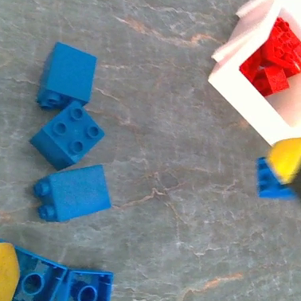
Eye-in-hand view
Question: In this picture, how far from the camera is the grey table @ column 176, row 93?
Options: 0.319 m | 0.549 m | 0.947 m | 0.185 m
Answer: 0.319 m

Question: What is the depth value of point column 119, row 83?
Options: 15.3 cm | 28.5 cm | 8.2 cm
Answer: 28.5 cm

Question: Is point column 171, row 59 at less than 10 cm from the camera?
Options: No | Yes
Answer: No

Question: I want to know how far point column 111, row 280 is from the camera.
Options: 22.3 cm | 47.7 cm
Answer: 22.3 cm

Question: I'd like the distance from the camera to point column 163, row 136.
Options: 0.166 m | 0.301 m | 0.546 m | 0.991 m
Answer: 0.301 m

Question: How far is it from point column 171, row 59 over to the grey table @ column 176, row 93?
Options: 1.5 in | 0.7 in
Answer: 1.5 in

